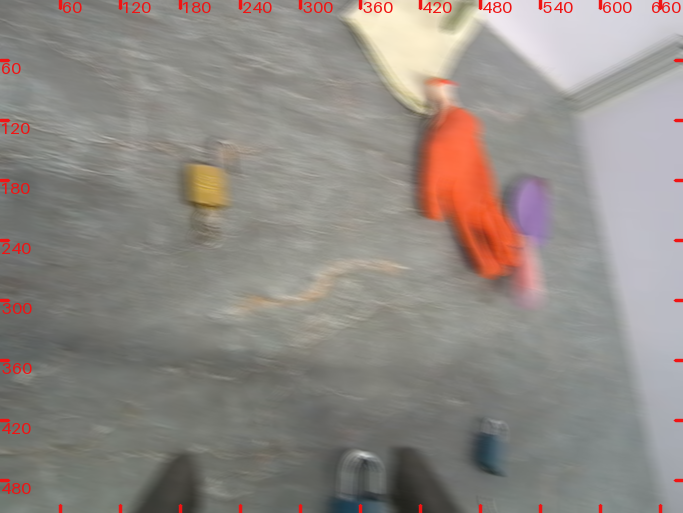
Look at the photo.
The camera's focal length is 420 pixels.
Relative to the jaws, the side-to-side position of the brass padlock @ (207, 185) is 1.9 in left.
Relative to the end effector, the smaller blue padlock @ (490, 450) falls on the right.
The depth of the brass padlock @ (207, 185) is 10.5 in.
